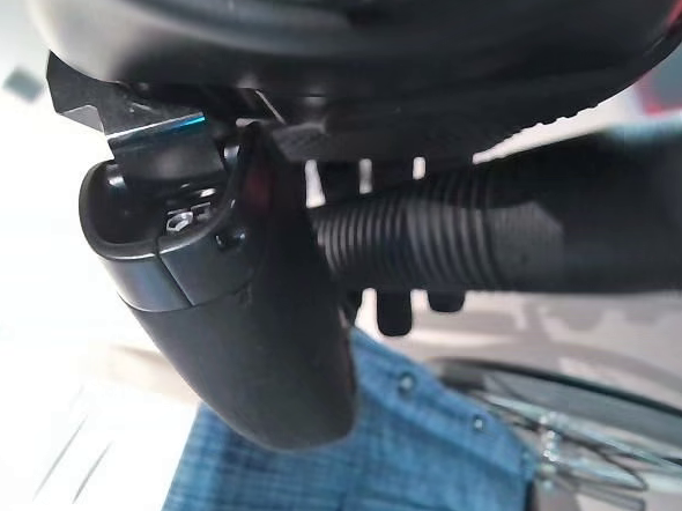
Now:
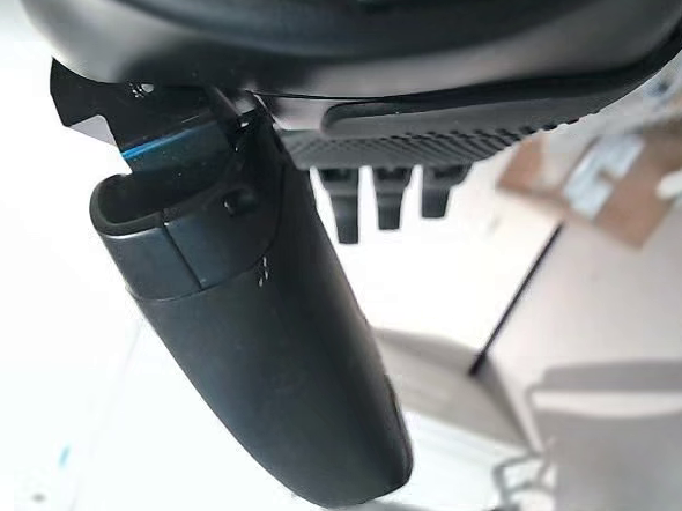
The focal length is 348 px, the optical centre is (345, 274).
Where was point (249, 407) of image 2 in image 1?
on the gripper
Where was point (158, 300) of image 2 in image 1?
on the gripper
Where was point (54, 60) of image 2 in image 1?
on the gripper
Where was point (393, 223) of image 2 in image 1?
moved
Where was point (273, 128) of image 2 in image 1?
on the gripper
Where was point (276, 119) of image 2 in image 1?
on the gripper
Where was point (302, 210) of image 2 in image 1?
on the gripper
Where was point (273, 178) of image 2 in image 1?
on the gripper
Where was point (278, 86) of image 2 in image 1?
on the gripper
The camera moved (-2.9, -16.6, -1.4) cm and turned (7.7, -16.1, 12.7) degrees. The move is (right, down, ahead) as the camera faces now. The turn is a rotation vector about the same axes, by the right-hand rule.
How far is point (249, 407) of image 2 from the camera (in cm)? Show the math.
In image 1: it moves with the camera, so can't triangulate
Estimated depth ≈ 7.3 cm
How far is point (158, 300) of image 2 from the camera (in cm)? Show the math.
In image 1: it moves with the camera, so can't triangulate
Estimated depth ≈ 6.0 cm
